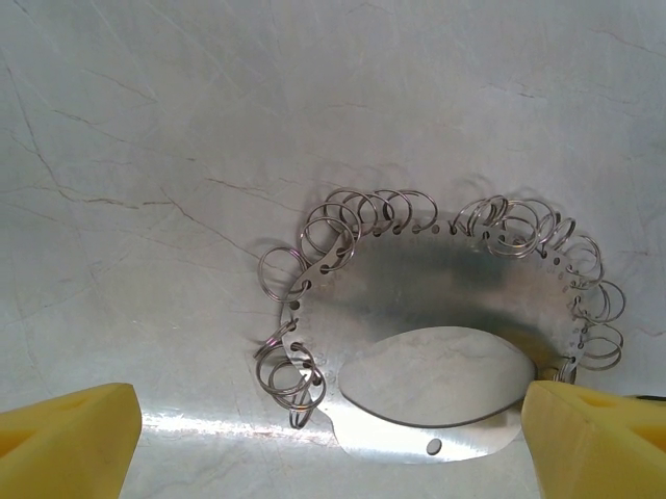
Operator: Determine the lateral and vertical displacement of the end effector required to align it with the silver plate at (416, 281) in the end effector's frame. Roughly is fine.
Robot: right: 2 inches, down: 1 inch
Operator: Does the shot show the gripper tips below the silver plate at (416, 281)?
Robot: yes
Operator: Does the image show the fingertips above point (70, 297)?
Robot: no
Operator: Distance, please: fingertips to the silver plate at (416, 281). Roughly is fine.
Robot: 4 inches
